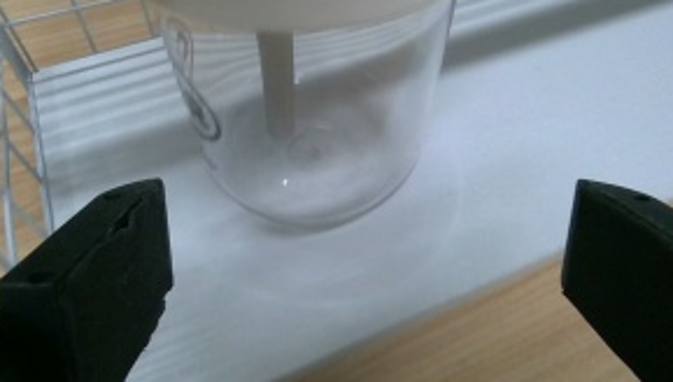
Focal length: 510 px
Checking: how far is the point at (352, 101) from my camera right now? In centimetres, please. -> 11.1
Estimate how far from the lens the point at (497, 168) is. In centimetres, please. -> 17.7
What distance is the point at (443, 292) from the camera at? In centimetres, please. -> 15.2
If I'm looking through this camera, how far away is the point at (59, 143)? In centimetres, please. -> 17.8
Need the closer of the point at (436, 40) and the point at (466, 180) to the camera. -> point at (436, 40)
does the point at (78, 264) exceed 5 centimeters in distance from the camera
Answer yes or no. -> yes
